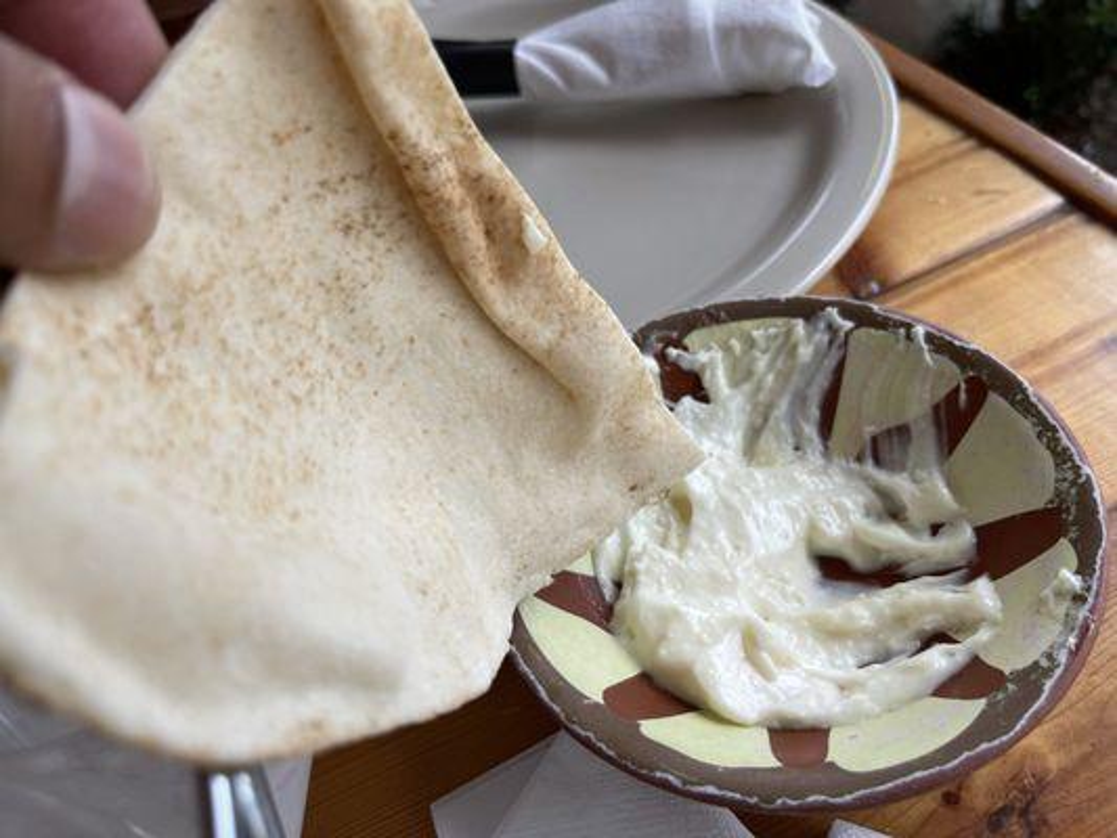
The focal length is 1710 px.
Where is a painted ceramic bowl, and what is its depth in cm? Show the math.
Position in the image: (910, 738)
Edges: (608, 759), (1082, 457)
Span in pixels = sqrt((1082 - 608)**2 + (759 - 457)**2) = 562 px
Physical span ~ 13.0 cm
Distance from the camera = focal length * physical span / span in pixels = 1710 * 13.0 / 562 = 39.6 cm
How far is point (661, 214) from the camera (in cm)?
56.9
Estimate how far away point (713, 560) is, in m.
0.437
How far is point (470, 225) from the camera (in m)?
0.360
